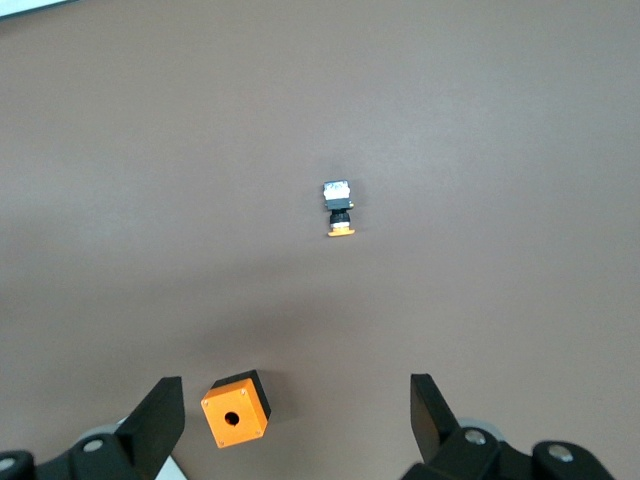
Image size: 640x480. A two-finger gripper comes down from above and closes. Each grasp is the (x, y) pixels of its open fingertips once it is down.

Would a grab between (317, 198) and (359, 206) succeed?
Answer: Yes

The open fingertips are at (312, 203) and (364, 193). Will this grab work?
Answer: Yes

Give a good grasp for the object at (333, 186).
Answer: [[321, 210], [358, 205]]

